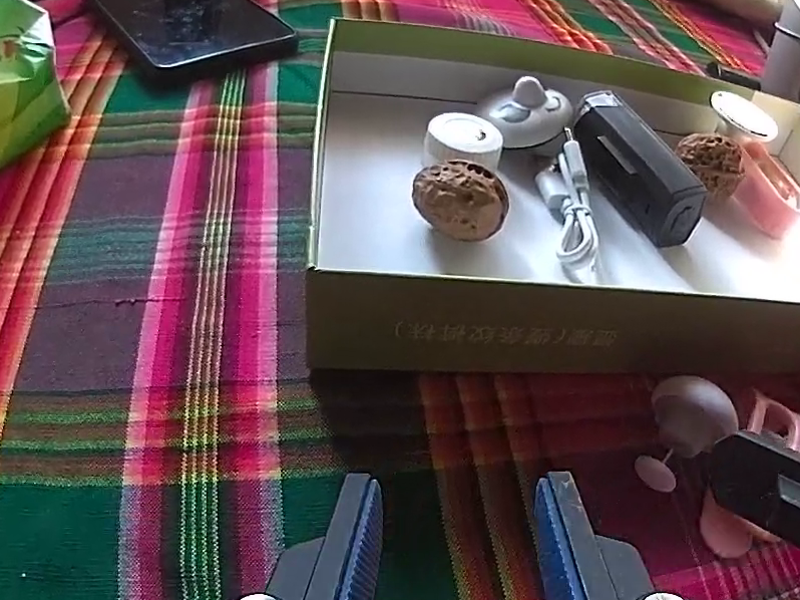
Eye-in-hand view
Operator: Moving the phone away from the photo's centre by pushing: which side is the pusher on, left or right?
Robot: right
Operator: Picture this frame reflected across its vertical center line. On which side of the phone, right or left, does the white bottle cap at 465,138 land?
Robot: left
Operator: Scanning upward from the bottom edge of the image, which of the walnut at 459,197 or the phone do you hit last?
Robot: the phone
